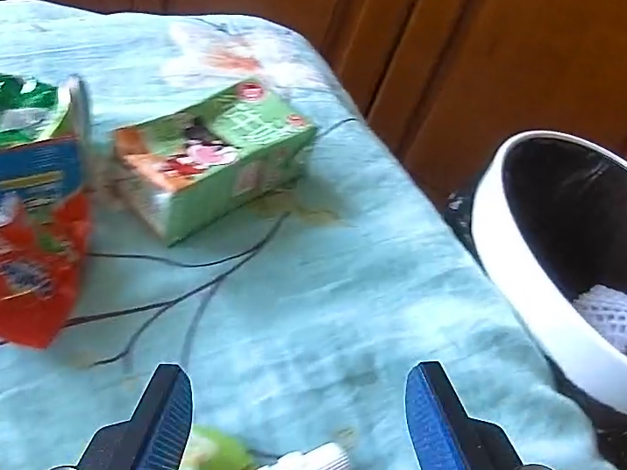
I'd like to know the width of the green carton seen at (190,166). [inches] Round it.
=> 2
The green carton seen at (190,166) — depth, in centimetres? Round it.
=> 21
